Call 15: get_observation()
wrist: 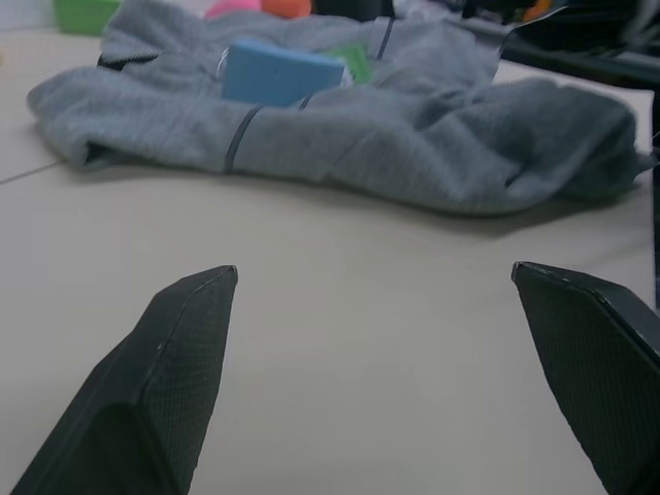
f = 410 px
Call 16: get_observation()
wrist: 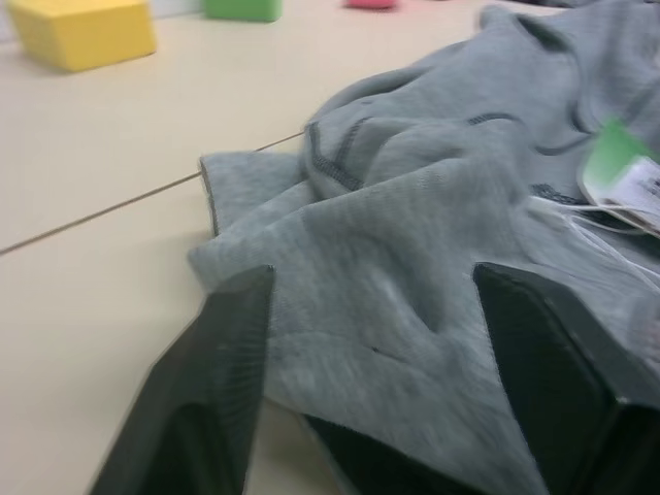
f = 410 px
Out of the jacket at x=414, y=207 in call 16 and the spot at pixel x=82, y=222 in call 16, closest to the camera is the jacket at x=414, y=207 in call 16.
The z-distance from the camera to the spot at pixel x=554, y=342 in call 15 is 3.3 inches.
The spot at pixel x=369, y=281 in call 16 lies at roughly 4.4 inches from the camera.
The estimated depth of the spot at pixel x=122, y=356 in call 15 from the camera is 2.4 inches.
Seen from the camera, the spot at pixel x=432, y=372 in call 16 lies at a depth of 3.9 inches.
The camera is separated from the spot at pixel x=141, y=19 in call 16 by 13.0 inches.
